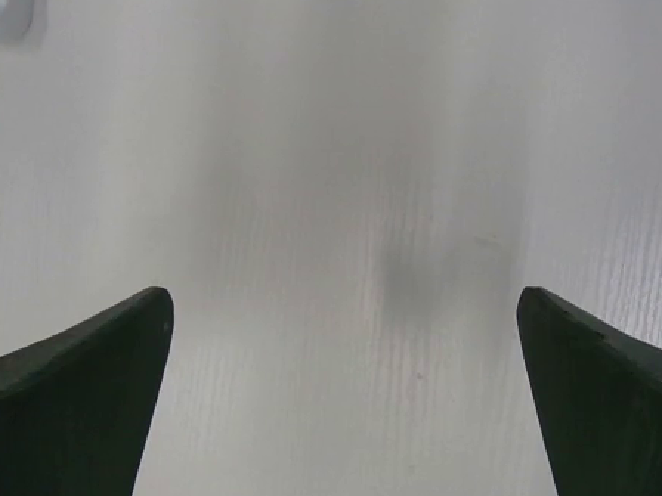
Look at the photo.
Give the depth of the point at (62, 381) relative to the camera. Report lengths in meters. 0.096 m from the camera.
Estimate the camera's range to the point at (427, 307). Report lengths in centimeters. Depth: 27.6 cm.
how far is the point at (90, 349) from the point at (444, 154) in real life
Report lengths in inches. That's roughly 7.9 in.
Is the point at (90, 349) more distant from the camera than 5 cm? Yep
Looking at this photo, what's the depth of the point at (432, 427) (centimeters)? The camera is 27.7 cm from the point at (432, 427).
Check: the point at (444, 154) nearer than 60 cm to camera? Yep
